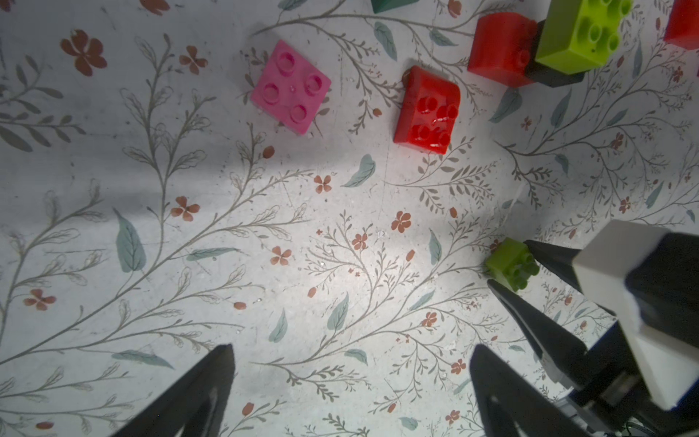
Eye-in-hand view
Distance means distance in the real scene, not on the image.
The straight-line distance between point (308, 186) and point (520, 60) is 162 millimetres.
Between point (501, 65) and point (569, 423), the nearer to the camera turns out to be point (569, 423).
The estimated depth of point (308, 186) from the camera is 161 millimetres.
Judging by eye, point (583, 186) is 242 millimetres from the camera.
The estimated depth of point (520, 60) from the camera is 163 millimetres.
